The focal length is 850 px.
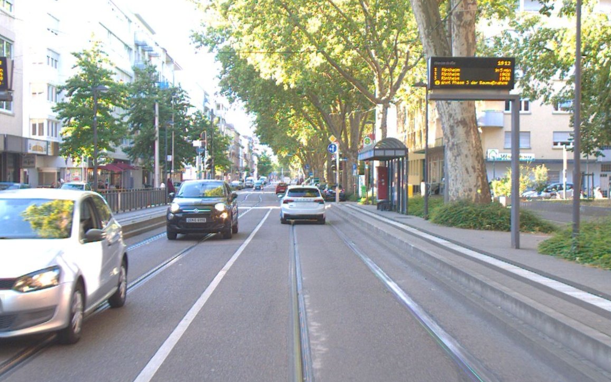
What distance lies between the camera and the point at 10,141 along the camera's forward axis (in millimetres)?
43496

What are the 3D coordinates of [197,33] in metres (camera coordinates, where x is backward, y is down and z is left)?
(-74.60, -13.13, 9.43)

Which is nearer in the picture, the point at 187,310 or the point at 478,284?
the point at 187,310

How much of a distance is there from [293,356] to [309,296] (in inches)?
162

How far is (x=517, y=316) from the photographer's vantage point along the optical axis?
8.99 meters

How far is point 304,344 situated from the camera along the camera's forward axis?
27.1 ft

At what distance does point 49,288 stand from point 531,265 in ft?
23.7

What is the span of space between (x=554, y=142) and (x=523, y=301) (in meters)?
69.6

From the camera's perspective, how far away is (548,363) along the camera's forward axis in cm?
727

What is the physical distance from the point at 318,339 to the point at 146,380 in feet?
7.57

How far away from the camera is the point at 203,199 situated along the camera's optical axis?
23841mm

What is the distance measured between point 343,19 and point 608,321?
41506mm

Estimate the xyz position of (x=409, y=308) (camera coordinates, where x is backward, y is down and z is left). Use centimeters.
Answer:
(-1068, 140, -129)

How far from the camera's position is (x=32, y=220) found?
33.2 ft

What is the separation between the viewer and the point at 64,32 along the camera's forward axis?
70973mm

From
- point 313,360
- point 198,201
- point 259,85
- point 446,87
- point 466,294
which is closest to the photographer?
point 313,360

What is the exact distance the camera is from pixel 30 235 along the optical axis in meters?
8.78

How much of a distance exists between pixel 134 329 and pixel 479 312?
13.0 ft

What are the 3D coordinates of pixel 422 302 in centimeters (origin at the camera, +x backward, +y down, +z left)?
(-1108, 138, -153)

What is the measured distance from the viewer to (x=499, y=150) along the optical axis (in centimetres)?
7098

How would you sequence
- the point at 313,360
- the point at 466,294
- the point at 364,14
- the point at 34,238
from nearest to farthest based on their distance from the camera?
the point at 313,360 < the point at 34,238 < the point at 466,294 < the point at 364,14

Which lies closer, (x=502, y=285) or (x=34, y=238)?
(x=34, y=238)

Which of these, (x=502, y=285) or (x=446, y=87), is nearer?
(x=502, y=285)
